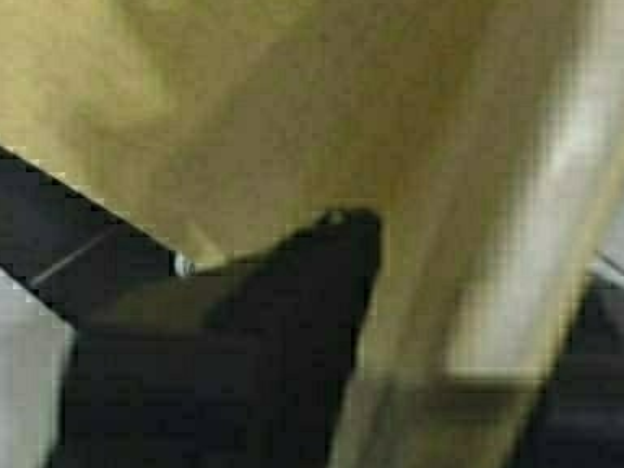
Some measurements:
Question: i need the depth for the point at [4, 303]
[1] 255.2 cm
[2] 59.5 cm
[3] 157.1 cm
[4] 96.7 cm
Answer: [4] 96.7 cm

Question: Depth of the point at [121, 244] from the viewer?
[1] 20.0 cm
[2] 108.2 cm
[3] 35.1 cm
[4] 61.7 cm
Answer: [2] 108.2 cm

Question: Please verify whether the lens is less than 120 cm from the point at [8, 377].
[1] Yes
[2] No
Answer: [1] Yes

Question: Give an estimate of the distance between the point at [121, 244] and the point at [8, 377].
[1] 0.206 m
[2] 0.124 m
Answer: [1] 0.206 m

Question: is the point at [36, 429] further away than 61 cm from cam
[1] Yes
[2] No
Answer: [1] Yes

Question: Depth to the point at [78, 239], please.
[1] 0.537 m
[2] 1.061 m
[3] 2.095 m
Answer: [2] 1.061 m

